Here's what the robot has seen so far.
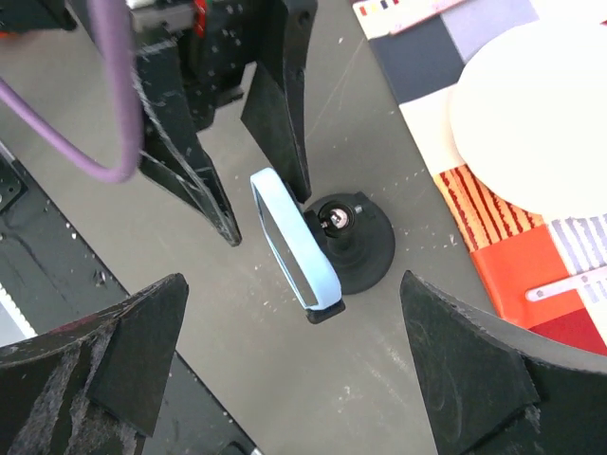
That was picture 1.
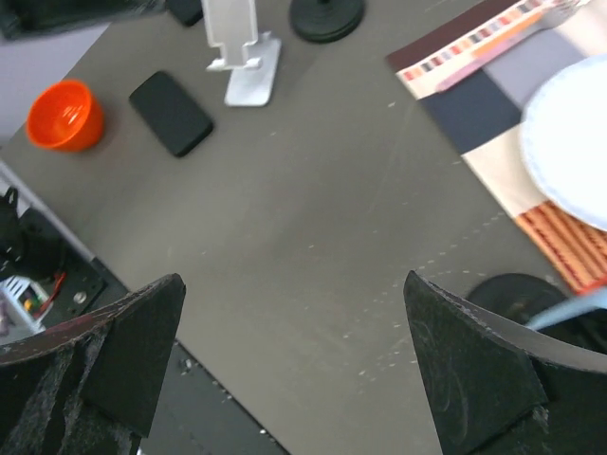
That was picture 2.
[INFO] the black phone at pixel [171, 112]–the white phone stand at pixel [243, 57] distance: 5.7 inches
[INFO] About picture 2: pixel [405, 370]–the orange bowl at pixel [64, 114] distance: 23.9 inches
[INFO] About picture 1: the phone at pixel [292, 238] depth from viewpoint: 6.8 inches
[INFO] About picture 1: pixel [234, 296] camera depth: 16.9 inches
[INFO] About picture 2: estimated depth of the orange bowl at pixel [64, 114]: 22.5 inches
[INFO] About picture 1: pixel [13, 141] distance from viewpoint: 19.6 inches
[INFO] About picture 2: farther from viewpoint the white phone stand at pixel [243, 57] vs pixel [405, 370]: The white phone stand at pixel [243, 57]
